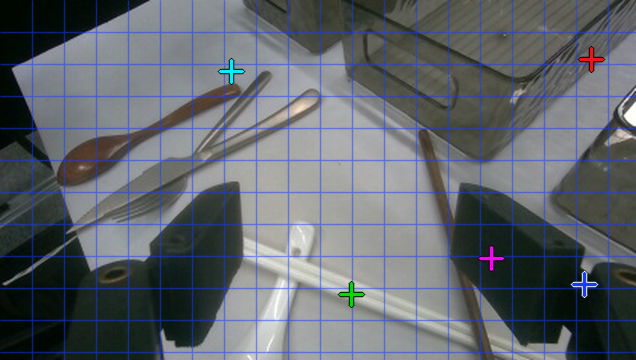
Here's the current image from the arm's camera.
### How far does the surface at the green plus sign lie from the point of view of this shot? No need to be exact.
199 mm

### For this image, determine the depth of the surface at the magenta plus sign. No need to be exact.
81 mm

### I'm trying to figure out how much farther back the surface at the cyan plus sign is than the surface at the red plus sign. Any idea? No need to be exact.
97 mm

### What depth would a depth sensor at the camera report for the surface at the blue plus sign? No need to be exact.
63 mm

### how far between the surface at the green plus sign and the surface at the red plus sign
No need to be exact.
243 mm

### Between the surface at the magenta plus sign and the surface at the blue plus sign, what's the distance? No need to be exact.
20 mm

